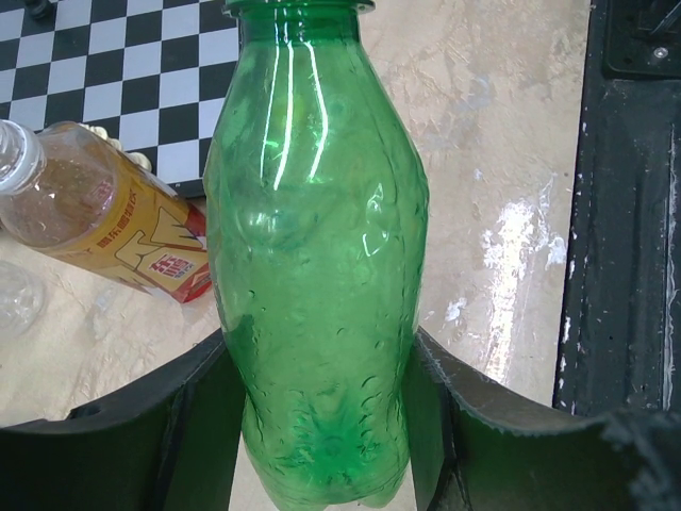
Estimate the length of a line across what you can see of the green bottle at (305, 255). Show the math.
Actual span ≈ 5.0 cm
Edge pixels: (210, 255), (422, 255)
Span in the image = 422 − 210 = 212 px
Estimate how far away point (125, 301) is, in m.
0.329
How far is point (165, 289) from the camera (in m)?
0.278
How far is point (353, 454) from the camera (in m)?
0.109
